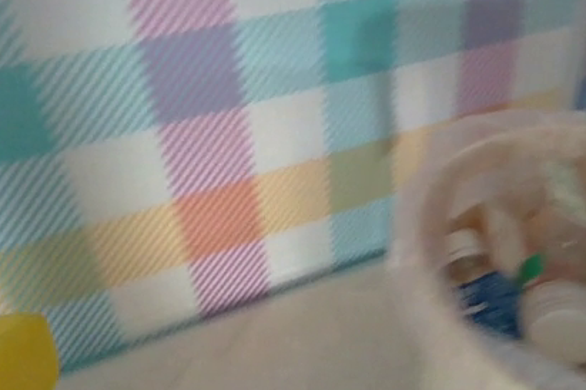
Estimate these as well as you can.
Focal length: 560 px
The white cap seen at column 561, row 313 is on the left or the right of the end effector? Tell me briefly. Should be right.
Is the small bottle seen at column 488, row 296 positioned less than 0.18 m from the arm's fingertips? No.
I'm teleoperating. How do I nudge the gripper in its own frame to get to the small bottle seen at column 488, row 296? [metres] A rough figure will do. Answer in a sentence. It's 0.10 m to the right, 0.18 m down and 0.20 m forward in the gripper's frame.
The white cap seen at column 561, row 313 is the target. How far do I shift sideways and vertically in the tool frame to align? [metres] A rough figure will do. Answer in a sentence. Move the gripper 0.12 m to the right and 0.13 m down.
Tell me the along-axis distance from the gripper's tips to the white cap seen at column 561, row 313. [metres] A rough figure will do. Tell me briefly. 0.14 m.
